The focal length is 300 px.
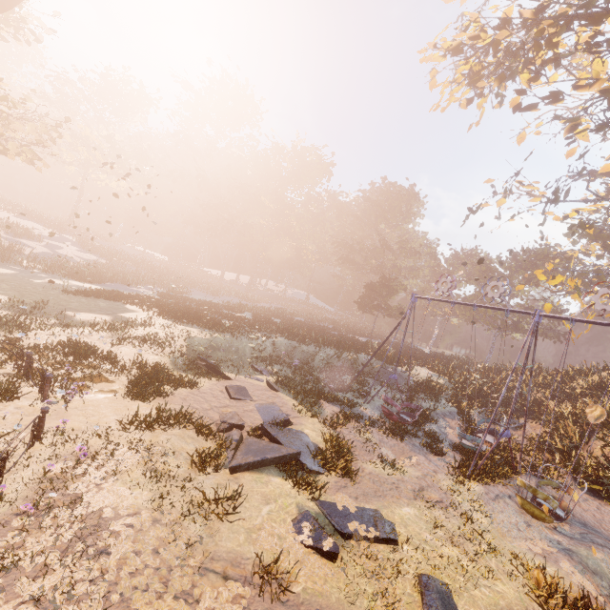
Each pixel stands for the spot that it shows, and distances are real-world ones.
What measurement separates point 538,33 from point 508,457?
766 inches

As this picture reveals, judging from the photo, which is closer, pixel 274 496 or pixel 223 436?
pixel 274 496

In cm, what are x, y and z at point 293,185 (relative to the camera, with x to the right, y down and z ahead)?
(-272, -2733, 6969)

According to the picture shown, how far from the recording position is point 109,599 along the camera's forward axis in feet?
13.1

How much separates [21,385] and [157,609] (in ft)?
25.6

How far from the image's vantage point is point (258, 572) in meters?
4.98

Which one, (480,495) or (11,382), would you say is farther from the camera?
(480,495)

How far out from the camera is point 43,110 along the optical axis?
259 feet

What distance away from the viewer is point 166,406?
9156mm

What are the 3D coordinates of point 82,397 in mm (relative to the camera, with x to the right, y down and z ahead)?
(-6094, 2545, 8352)

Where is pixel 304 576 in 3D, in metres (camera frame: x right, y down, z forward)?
(-0.01, 4.71, 5.29)

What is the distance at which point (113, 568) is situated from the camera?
4.32 metres

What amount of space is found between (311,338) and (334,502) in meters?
18.5

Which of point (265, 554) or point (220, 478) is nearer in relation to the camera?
point (265, 554)

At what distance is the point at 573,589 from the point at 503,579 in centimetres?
176

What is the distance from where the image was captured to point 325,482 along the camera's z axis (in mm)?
8195

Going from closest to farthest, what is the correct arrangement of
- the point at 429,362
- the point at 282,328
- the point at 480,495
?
1. the point at 480,495
2. the point at 282,328
3. the point at 429,362

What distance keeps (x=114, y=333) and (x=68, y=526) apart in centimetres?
1201

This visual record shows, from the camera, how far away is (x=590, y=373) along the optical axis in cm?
2016

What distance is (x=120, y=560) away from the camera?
4488mm

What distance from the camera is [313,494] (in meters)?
7.59

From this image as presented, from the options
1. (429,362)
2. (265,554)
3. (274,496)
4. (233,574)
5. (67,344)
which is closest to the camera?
(233,574)

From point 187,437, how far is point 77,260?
38359 mm
